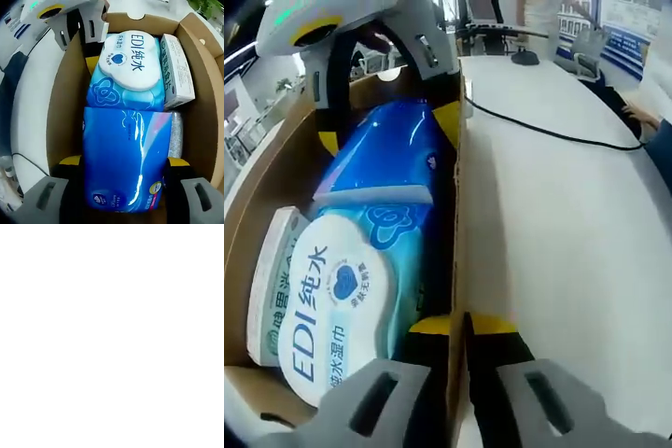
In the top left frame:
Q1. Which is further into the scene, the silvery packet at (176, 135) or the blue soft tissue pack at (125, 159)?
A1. Looks like the silvery packet.

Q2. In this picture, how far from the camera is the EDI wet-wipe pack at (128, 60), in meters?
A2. Depth: 0.101 meters.

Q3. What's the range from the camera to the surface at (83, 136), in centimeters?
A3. 10.1 centimeters.

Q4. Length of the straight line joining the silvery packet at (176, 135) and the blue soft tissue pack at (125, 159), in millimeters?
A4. The distance is about 75 millimeters.

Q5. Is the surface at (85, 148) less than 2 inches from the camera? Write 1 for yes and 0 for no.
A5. 0

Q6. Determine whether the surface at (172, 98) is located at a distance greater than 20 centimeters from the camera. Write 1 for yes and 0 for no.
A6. 0

